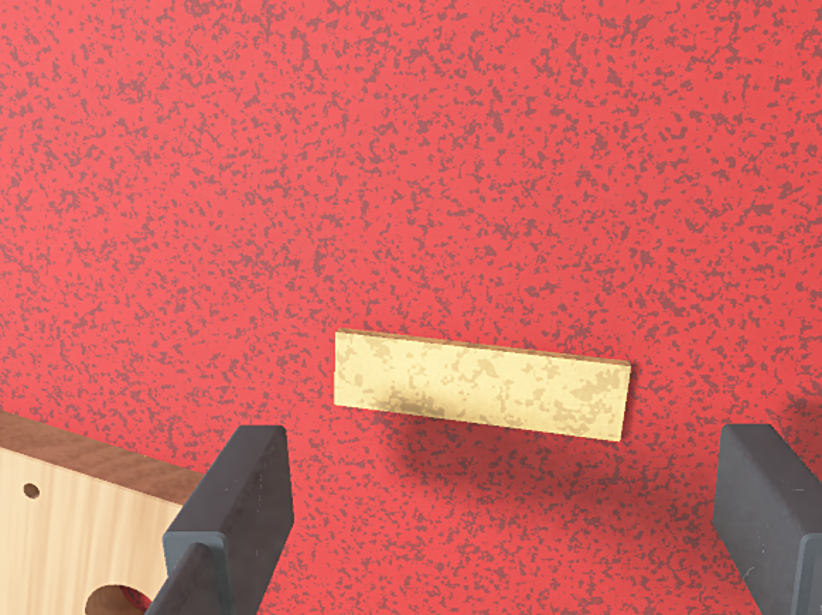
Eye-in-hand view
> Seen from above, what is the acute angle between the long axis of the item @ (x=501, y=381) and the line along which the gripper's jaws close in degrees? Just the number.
5
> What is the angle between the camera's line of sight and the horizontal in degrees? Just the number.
68
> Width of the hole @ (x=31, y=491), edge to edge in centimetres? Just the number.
0.4
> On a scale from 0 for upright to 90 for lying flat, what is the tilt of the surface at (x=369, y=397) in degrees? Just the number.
90
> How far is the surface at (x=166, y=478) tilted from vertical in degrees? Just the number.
0
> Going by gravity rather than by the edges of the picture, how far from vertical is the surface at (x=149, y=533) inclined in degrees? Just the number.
90
